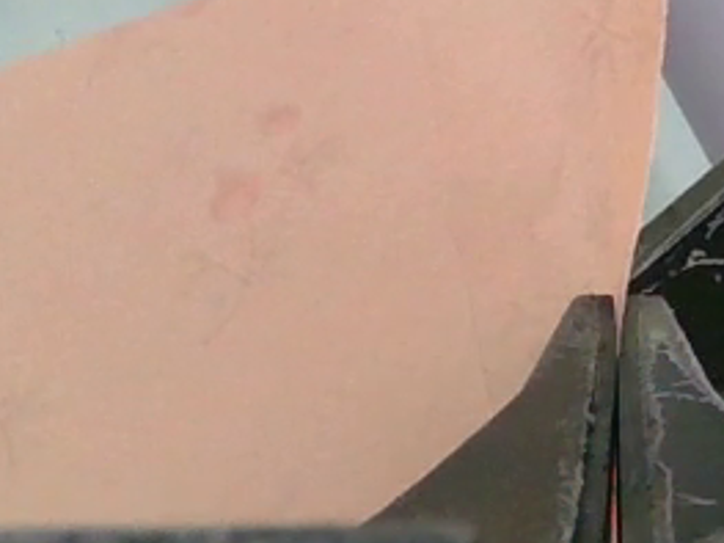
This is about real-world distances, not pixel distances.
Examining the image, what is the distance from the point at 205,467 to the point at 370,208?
0.139ft

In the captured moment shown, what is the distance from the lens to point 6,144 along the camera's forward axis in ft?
0.677

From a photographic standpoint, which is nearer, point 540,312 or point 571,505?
point 571,505

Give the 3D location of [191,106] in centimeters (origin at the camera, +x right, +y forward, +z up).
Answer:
(-2.5, 19.0, 2.6)

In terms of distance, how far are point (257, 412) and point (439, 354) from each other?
28mm

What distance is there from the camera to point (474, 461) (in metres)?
0.095

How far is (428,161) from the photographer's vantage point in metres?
0.166

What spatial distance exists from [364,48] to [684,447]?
9.8 cm

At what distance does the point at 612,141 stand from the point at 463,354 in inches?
1.35

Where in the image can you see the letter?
(235, 260)

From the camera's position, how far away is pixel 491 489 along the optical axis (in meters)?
0.089

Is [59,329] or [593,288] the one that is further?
[59,329]

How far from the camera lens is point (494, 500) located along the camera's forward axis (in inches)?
3.40

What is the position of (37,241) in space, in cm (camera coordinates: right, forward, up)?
(-4.8, 19.9, 0.5)

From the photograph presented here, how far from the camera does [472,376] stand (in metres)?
0.158

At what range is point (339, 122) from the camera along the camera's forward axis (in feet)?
0.577

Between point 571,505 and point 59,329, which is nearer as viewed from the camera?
point 571,505

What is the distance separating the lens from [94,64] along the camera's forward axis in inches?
7.95
